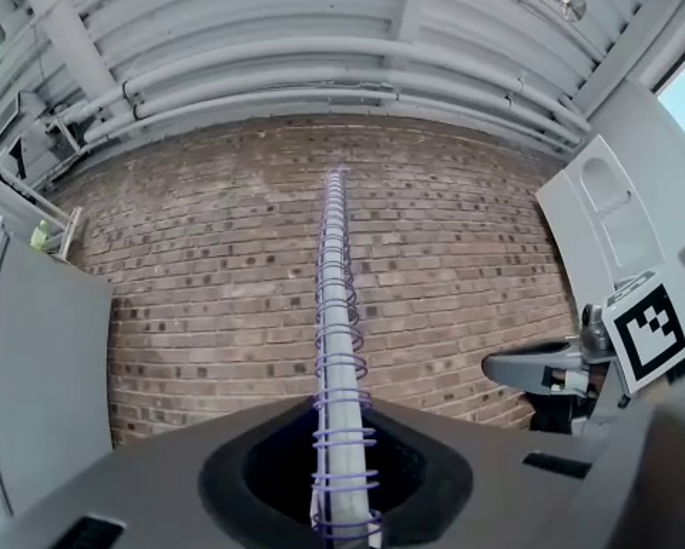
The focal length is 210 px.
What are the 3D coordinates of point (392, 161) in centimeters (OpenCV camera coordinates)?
(26.2, -59.3, 106.0)

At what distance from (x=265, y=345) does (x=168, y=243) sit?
25.48 inches

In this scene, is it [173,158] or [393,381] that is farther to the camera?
[173,158]

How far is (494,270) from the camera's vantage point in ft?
2.95

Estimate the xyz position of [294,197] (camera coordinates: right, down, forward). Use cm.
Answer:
(-21.3, -34.4, 92.1)

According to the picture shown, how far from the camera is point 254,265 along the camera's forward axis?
2.617 ft

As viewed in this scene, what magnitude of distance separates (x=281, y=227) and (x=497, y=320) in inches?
39.72

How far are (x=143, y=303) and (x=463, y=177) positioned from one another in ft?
5.58

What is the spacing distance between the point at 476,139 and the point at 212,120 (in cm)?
176.5

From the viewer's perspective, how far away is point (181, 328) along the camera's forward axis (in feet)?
2.25

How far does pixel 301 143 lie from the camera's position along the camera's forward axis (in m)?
1.05

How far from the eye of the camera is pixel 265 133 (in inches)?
42.12

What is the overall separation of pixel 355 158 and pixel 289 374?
103.1cm

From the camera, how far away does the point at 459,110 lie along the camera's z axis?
44.90 inches

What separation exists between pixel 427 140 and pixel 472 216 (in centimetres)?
56.7

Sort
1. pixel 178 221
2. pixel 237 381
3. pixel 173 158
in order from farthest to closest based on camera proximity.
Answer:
1. pixel 173 158
2. pixel 178 221
3. pixel 237 381

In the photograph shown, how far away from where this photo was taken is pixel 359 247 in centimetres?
86.4

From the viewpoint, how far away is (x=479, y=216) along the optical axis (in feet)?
3.28

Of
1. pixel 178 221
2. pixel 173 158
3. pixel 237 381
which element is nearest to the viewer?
pixel 237 381

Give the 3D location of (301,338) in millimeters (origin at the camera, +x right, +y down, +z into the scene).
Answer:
(-144, 224, 722)

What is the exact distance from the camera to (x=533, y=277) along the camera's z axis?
91.7 cm

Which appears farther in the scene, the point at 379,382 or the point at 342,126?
the point at 342,126

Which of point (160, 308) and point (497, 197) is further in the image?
point (497, 197)
